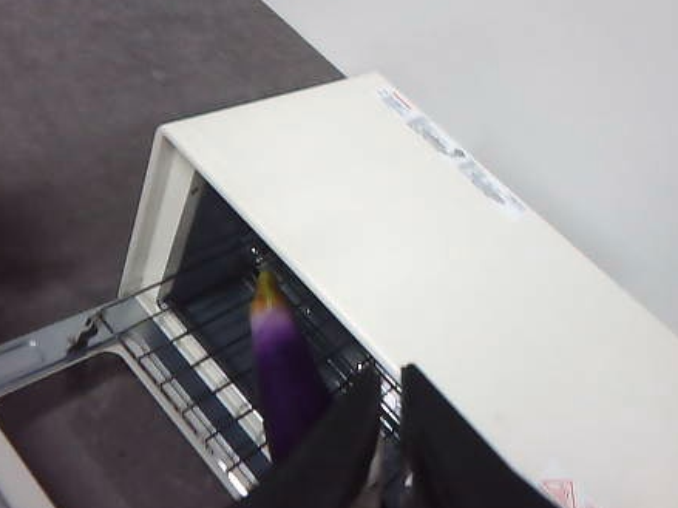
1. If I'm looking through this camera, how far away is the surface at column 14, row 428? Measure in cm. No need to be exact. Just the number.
48
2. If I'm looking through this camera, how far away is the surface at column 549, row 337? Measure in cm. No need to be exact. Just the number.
42
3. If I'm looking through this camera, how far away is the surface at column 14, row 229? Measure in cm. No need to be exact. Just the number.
59
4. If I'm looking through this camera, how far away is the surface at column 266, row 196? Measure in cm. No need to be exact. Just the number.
42
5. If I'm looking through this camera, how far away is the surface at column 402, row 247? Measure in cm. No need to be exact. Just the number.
43
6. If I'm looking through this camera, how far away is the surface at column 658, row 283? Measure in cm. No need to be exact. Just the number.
73
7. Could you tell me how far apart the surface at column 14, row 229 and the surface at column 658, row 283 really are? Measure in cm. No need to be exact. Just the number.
62
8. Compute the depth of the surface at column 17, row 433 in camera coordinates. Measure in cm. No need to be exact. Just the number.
48
